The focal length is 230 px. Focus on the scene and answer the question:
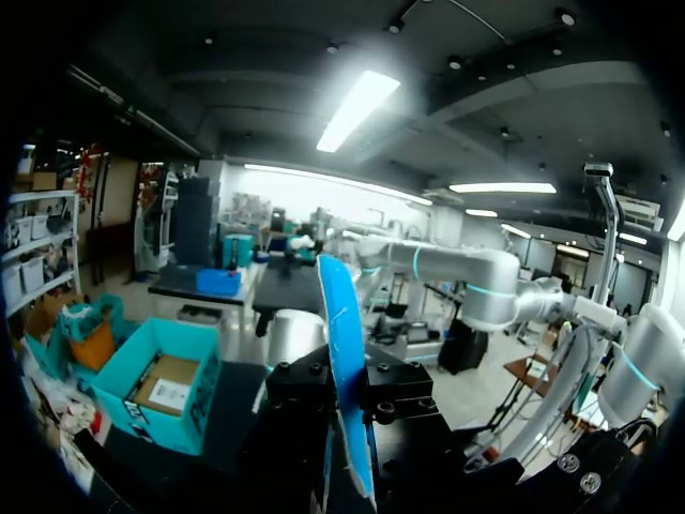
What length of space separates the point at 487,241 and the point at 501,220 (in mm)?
905

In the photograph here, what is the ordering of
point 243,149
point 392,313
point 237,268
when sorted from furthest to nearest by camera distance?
point 243,149
point 392,313
point 237,268

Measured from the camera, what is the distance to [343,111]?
1.897 m

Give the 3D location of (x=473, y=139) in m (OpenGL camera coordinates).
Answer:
(1.847, 1.921, -2.707)

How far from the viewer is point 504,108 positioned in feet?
6.363

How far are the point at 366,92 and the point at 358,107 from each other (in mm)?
313

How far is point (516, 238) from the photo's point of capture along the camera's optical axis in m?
6.682

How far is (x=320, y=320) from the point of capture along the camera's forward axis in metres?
0.400

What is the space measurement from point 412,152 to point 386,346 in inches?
168.66

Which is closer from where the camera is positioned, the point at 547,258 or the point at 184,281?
the point at 184,281

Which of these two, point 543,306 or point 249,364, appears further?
point 249,364

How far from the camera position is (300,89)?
2605 mm

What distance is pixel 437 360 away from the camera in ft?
6.941

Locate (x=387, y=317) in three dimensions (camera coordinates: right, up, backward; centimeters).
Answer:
(40.2, -59.4, -251.3)

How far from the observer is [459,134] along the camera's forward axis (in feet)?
8.680

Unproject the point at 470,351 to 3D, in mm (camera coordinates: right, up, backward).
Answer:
(1214, -892, -1988)

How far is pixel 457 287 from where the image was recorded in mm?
2224

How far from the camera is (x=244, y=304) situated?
4.280 feet

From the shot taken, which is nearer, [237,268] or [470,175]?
[237,268]

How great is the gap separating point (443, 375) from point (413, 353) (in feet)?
1.461

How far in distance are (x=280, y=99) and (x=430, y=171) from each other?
4364 mm

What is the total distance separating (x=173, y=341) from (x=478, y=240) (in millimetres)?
7805

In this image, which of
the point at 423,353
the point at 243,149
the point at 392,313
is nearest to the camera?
the point at 423,353
